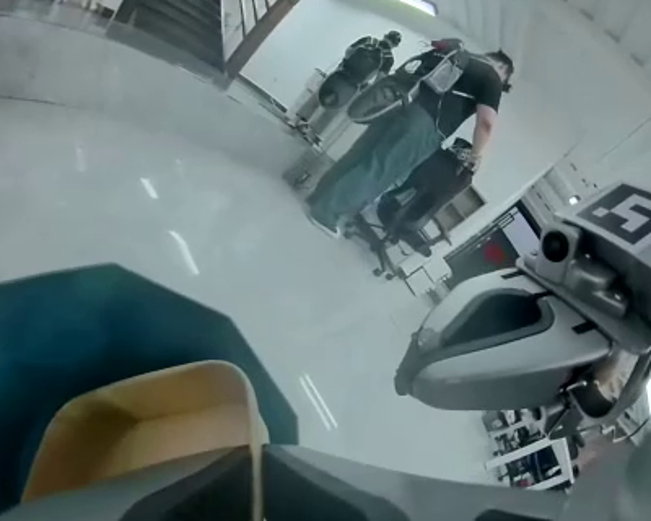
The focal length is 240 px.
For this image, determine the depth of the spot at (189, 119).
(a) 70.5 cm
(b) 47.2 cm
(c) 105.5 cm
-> c
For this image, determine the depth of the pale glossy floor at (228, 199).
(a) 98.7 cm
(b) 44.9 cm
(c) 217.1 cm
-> a
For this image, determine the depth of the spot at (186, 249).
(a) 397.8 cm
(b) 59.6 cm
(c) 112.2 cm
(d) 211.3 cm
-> b
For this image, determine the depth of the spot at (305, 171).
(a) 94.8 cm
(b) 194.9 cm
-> b
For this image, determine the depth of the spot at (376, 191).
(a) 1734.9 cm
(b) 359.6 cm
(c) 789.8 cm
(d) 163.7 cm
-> d
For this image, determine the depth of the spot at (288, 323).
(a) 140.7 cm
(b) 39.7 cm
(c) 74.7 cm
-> c
